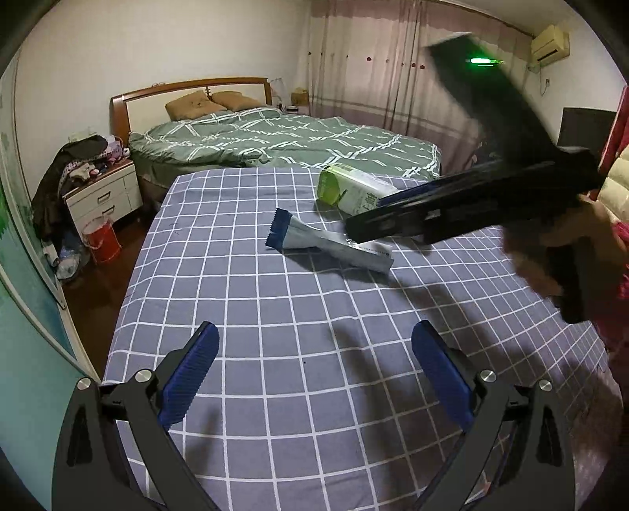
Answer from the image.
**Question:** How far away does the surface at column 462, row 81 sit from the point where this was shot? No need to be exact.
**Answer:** about 3 in

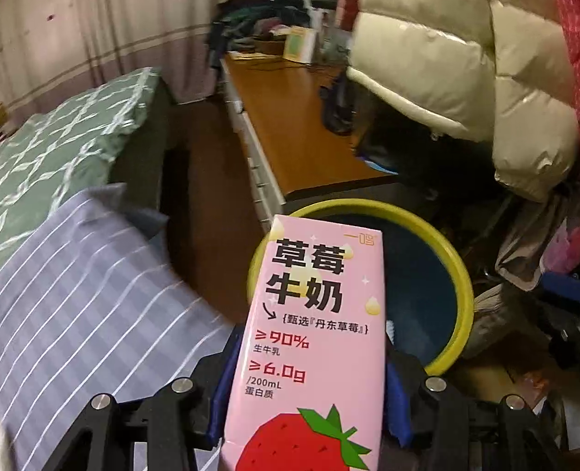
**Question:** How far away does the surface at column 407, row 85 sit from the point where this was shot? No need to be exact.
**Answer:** about 12 in

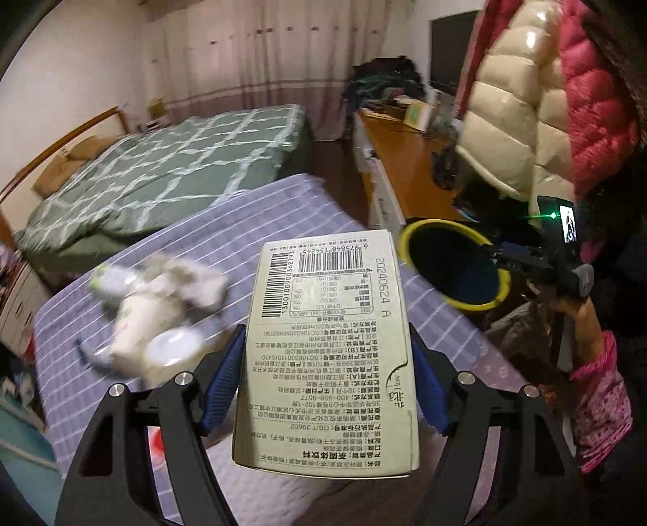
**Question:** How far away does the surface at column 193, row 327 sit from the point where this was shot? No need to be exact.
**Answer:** about 11 in

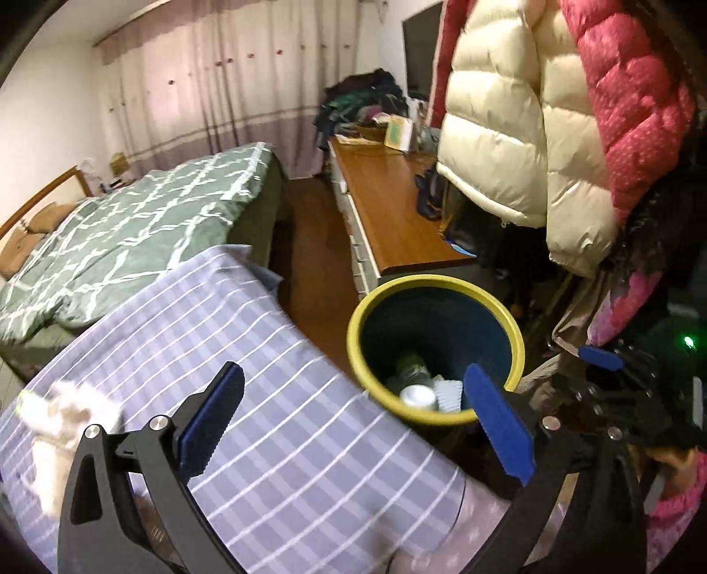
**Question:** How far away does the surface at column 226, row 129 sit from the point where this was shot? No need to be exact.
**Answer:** about 87 in

